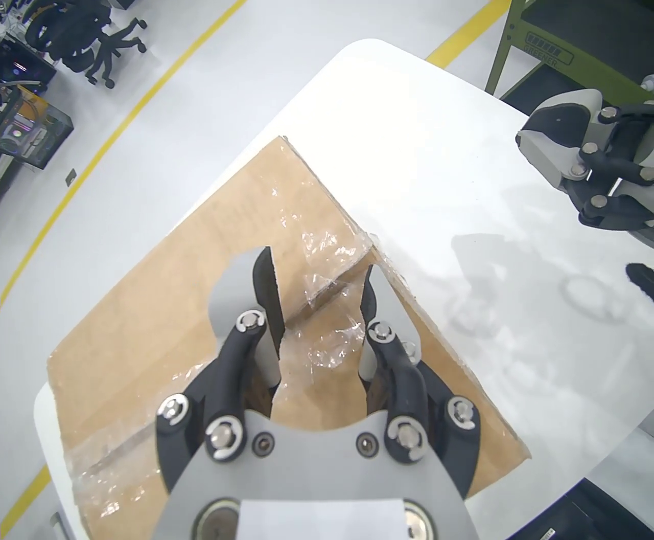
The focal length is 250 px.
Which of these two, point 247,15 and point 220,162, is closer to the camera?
point 220,162

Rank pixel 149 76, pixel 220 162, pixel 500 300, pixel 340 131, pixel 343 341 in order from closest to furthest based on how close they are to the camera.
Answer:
pixel 343 341 → pixel 500 300 → pixel 340 131 → pixel 220 162 → pixel 149 76

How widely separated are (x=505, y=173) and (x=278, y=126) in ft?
1.102

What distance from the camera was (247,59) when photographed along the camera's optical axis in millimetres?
1332

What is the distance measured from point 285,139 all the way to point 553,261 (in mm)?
306

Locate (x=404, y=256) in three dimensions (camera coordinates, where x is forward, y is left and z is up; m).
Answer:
(0.305, -0.107, 0.019)

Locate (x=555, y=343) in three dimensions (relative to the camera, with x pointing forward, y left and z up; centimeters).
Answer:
(24.1, -24.9, -7.5)

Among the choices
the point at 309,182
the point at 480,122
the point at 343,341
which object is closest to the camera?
the point at 343,341

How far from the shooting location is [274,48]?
1285mm

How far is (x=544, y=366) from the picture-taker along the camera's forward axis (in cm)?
24.1

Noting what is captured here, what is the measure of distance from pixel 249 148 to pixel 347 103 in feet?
0.568

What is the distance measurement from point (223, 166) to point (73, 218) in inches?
48.27

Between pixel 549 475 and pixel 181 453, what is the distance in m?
0.353

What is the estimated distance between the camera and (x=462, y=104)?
1.025 ft

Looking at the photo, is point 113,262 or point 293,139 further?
point 113,262

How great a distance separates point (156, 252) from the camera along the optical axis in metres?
0.202

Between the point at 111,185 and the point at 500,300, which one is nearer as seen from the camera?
the point at 500,300

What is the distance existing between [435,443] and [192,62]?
7.048 feet

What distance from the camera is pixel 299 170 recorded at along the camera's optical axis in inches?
6.75

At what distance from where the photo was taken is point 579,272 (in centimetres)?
24.5

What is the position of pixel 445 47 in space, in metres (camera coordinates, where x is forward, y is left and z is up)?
(0.989, -0.549, 0.976)

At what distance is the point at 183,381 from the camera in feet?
0.549

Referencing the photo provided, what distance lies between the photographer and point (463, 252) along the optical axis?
287mm
